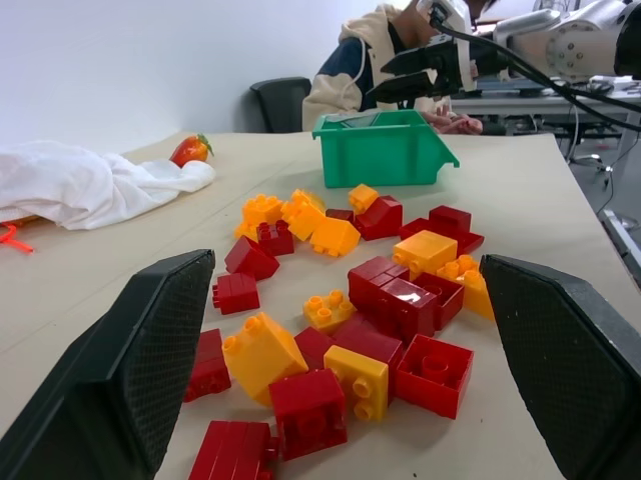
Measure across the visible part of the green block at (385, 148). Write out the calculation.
Real size: about 14.7 cm
Opposite edges: (322, 152), (444, 145)
Size in the image = sqrt((444 - 322)^2 + (152 - 145)^2) = 122 px
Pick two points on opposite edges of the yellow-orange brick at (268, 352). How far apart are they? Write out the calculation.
Real size: about 3.6 cm
Opposite edges: (238, 381), (289, 333)
Size in the image = sqrt((289 - 238)^2 + (381 - 333)^2) = 70 px
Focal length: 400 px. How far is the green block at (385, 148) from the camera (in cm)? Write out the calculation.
Depth = focal length * real size / size in the image = 400 * 14.7 / 122 = 48.2 cm
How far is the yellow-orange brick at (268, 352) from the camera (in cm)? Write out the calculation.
Depth = focal length * real size / size in the image = 400 * 3.6 / 70 = 20.6 cm
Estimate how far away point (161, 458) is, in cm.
7.0
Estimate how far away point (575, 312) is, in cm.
6.8
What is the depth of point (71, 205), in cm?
44.8
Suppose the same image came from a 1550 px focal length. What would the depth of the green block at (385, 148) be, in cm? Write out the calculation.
Depth = focal length * real size / size in the image = 1550 * 14.7 / 122 = 186.8 cm
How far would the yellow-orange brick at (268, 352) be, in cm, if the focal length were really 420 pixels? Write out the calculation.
Depth = focal length * real size / size in the image = 420 * 3.6 / 70 = 21.6 cm
